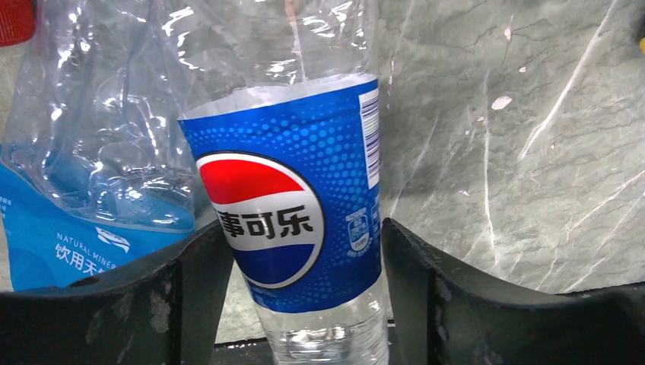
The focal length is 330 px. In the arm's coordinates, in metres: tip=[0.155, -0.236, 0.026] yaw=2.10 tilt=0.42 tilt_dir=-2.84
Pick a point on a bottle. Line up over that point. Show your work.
Bottle: at (278, 113)
Where the gripper would land: (308, 223)
Offset right in the picture: about -0.009 m
Offset up in the picture: about 0.061 m
Picture right, in the arm's axes = (cos(yaw), sin(yaw)) = (cos(2.10), sin(2.10)) = (-0.505, 0.863)
Picture up, in the arm's axes = (-sin(yaw), cos(yaw)) = (-0.863, -0.505)
Move = offset right * picture right + offset up * picture up = -0.009 * (-0.505, 0.863) + 0.061 * (-0.863, -0.505) = (-0.048, -0.039) m
Goal = tip + move = (0.155, -0.236) + (-0.048, -0.039) = (0.107, -0.275) m
Length of the move = sqrt((-0.048)^2 + (-0.039)^2) = 0.062 m
Already lined up (within 0.02 m)? 0.062 >= 0.02, so no
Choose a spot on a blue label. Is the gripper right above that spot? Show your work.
Blue label: at (285, 155)
Where the gripper would land: (308, 223)
Offset right in the picture: about -0.008 m
Offset up in the picture: about 0.048 m
Picture right, in the arm's axes = (cos(yaw), sin(yaw)) = (cos(2.10), sin(2.10)) = (-0.505, 0.863)
Picture up, in the arm's axes = (-sin(yaw), cos(yaw)) = (-0.863, -0.505)
Move = offset right * picture right + offset up * picture up = -0.008 * (-0.505, 0.863) + 0.048 * (-0.863, -0.505) = (-0.037, -0.031) m
Goal = tip + move = (0.155, -0.236) + (-0.037, -0.031) = (0.118, -0.267) m
Length of the move = sqrt((-0.037)^2 + (-0.031)^2) = 0.048 m
Lined up (within 0.02 m)? 0.048 >= 0.02, so no
